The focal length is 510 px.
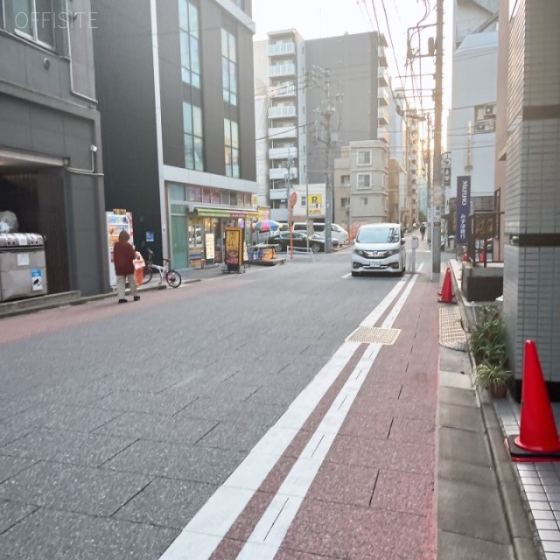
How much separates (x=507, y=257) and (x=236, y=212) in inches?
896

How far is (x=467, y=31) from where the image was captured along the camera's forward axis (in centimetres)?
3319

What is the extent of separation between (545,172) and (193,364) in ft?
14.6

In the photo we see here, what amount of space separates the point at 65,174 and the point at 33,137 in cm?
133

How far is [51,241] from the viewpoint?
13234 mm

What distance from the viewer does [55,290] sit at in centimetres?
1331

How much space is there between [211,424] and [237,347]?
301 centimetres

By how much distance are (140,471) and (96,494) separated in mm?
374

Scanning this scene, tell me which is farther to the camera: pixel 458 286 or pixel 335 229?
pixel 335 229

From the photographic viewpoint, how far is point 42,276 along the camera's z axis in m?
12.1

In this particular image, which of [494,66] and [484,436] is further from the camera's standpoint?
[494,66]

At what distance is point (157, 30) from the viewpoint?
2102cm

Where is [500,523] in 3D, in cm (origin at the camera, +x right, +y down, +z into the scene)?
(124, 137, 288)

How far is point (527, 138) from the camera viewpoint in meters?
4.46

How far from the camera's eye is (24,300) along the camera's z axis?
11.4 metres

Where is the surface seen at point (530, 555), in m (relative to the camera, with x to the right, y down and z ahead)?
(1.24, 1.36, 2.53)

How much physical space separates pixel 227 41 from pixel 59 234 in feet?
60.4

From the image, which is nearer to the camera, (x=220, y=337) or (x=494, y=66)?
(x=220, y=337)

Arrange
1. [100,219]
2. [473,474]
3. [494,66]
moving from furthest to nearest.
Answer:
[494,66] → [100,219] → [473,474]

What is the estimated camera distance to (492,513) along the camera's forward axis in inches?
117

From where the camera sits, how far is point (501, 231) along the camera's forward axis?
12117 millimetres

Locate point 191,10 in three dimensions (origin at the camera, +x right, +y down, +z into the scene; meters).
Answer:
(-4.10, -12.46, 23.69)

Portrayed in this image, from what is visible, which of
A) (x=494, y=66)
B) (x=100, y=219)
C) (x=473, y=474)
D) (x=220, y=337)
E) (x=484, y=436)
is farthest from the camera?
(x=494, y=66)
